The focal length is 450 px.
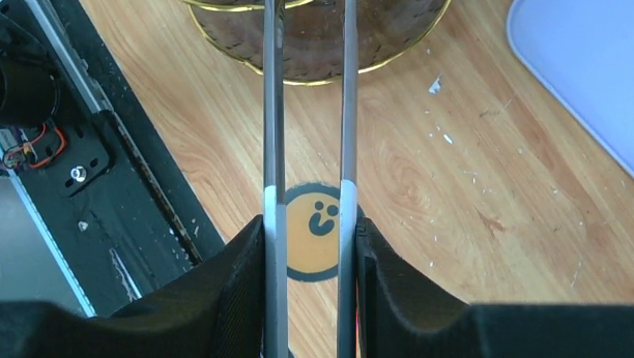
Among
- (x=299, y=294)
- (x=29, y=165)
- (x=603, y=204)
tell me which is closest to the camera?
(x=603, y=204)

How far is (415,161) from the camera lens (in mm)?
352

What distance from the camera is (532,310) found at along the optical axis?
34 mm

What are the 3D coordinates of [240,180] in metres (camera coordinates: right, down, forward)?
(-0.066, 0.001, 0.394)

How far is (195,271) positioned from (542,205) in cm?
30.3

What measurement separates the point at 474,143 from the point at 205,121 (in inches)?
9.07

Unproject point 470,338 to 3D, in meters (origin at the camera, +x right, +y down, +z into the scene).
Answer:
(0.011, 0.012, 0.033)

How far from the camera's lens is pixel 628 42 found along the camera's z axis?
303mm

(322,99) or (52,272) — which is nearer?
(322,99)

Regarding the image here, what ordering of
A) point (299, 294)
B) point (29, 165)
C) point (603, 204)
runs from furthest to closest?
1. point (29, 165)
2. point (299, 294)
3. point (603, 204)

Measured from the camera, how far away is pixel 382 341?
0.05 meters

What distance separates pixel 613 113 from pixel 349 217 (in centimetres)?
27.6

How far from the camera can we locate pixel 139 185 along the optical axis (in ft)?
1.39

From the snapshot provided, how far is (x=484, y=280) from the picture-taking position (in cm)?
34.4

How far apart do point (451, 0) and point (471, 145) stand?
10.8cm

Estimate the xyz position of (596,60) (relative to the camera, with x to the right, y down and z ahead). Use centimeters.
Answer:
(20.1, -8.5, 31.0)

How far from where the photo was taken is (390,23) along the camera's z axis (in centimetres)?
34.2

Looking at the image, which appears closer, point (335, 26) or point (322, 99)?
point (335, 26)

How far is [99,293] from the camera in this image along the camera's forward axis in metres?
0.44

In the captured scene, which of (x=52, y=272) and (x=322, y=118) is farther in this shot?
(x=52, y=272)

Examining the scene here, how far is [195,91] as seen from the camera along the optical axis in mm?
401

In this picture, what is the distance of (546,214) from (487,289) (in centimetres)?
7.3

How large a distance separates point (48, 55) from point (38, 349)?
48.0 centimetres
